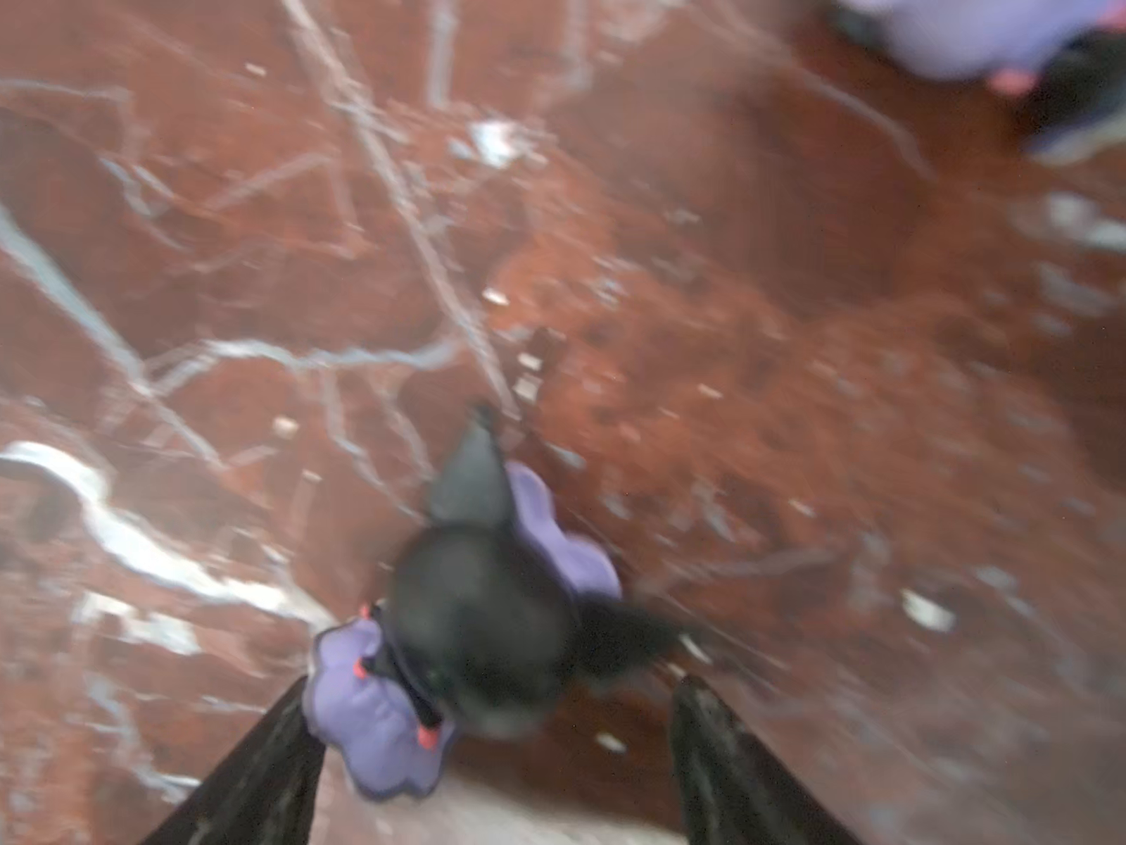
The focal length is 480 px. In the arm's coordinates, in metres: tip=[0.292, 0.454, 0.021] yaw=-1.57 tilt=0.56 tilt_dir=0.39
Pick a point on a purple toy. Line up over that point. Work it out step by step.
Purple toy: pixel (357, 705)
Spot straight below the gripper: (498, 674)
Offset right in the picture ~ -0.016 m
Offset up in the picture ~ 0.008 m, after correcting for the viewing angle (in raw pixels, the point is below the landing spot)
Picture right, in the arm's axes = (cos(yaw), sin(yaw)) = (cos(-1.57), sin(-1.57)) = (0.001, -1.000)
Picture up, in the arm's axes = (-sin(yaw), cos(yaw)) = (1.000, 0.001)
Move = offset right * picture right + offset up * picture up = -0.016 * (0.001, -1.000) + 0.008 * (1.000, 0.001) = (0.008, 0.016) m
Goal = tip + move = (0.292, 0.454) + (0.008, 0.016) = (0.300, 0.470) m
Distance to move = sqrt(0.008**2 + 0.016**2) = 0.018 m
Lined up to begin with (within 0.02 m)? 0.018 < 0.02, so yes
